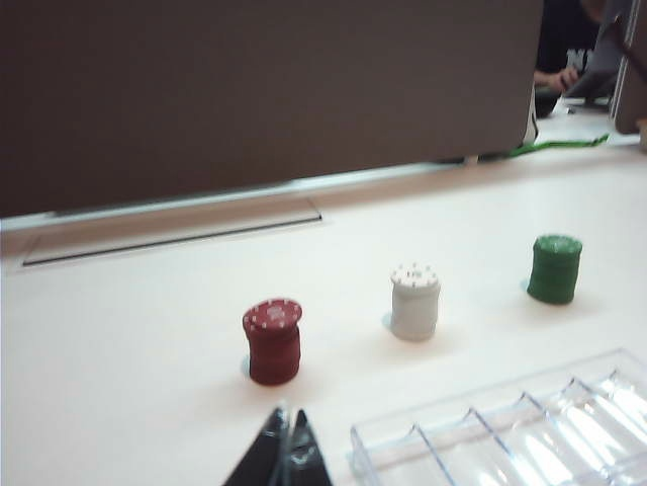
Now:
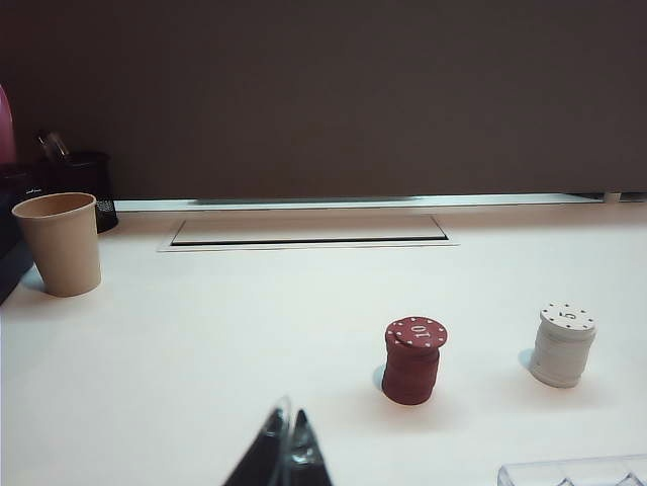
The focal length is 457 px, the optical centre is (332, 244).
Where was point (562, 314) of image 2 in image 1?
[409, 274]
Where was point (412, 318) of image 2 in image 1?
[269, 302]
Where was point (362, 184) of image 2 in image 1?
[234, 175]
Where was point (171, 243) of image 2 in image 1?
[23, 264]
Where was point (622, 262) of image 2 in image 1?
[476, 219]
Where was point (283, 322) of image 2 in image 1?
[148, 327]
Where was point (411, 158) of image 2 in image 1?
[279, 143]
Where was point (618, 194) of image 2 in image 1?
[476, 158]
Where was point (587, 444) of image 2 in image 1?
[438, 389]
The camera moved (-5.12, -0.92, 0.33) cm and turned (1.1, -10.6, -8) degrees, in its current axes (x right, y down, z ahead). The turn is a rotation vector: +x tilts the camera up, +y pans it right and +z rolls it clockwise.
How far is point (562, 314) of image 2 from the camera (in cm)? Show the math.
In image 1: (409, 274)
Lens distortion: small
Without the rotation = (409, 274) rotated by (-1.1, 10.6, 8) degrees = (494, 302)
Disparity in x = 494 − 562 = -68 px
Pixels from centre = 494 − 332 = 162 px
Depth = (focal length × move right − pixels from centre × move ahead) / disparity = (457 × (-5.12) − 162 × 0.33) / (-68) = (-2339.84 − 53.46) / (-68) = -2393.3 / (-68) = 35.2 cm
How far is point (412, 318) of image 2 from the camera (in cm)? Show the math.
In image 1: (269, 302)
Lens distortion: small
Without the rotation = (269, 302) rotated by (-1.1, 10.6, 8) degrees = (346, 307)
Disparity in x = 346 − 412 = -66 px
Pixels from centre = 346 − 332 = 14 px
Depth = (focal length × move right − pixels from centre × move ahead) / disparity = (457 × (-5.12) − 14 × 0.33) / (-66) = (-2339.84 − 4.62) / (-66) = -2344.46 / (-66) = 35.5 cm
